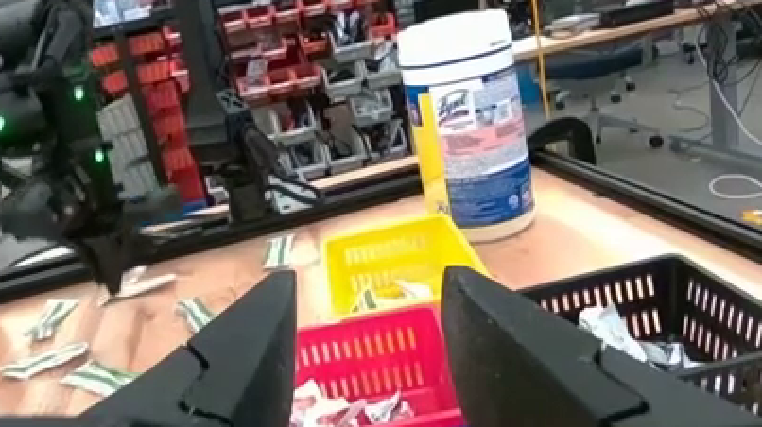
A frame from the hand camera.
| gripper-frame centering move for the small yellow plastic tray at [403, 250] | Right 7 cm; down 18 cm |
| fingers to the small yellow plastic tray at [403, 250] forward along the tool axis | 38 cm |
